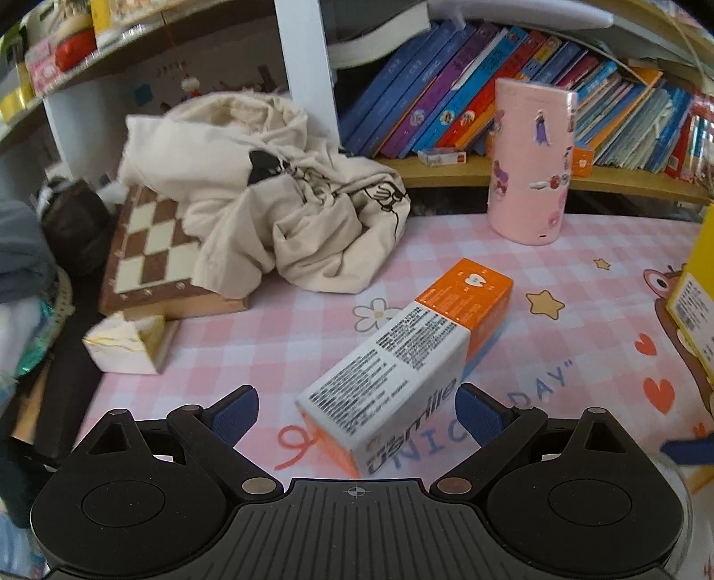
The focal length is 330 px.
what is distance between pixel (513, 90) and pixel (372, 84)
Measure in cm. Number only. 19.0
Estimate how far from the lens pixel (332, 303) is. Measure in cm. Number only. 27.8
how far away is pixel (195, 48) from the camera in this shot
Measure in cm. Number only. 43.3
does pixel (624, 288) sit closer to the lens than pixel (372, 84) does
Reply YES or NO. YES
which is deeper pixel (226, 312) or pixel (157, 444) pixel (226, 312)
What's the depth of pixel (513, 90) in this frame (cm)? Number only. 22.5
Kindly provide the distance between pixel (624, 288) and pixel (226, 312). Measure in cm. Number only. 38.2
